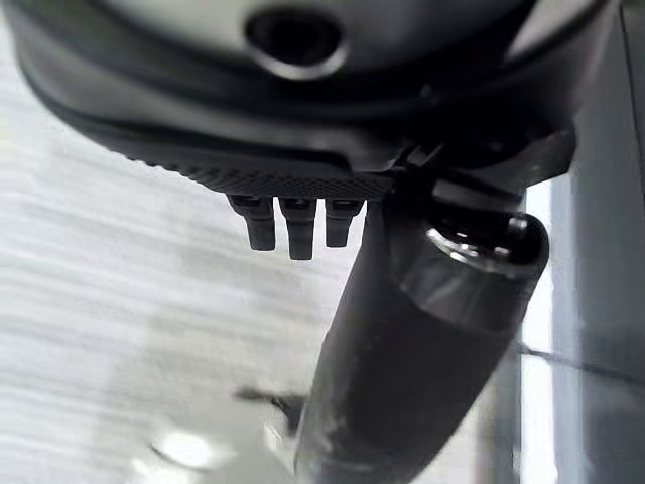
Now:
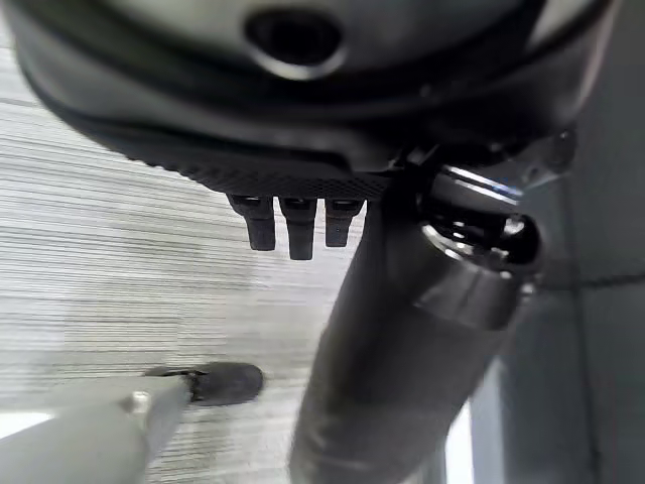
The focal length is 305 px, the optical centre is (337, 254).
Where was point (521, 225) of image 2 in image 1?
on the gripper
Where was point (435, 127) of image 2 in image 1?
on the gripper
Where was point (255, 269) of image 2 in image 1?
hidden
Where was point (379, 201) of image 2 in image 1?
on the gripper
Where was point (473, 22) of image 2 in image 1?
on the gripper
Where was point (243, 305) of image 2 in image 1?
hidden
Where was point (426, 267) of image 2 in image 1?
on the gripper
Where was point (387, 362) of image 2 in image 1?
on the gripper
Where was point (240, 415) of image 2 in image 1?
hidden
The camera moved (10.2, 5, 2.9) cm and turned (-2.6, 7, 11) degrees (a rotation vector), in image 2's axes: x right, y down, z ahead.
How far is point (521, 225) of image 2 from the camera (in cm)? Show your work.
In image 1: it moves with the camera, so can't triangulate
Estimated depth ≈ 6.9 cm
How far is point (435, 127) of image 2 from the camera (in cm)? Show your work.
In image 1: it moves with the camera, so can't triangulate
Estimated depth ≈ 6.0 cm
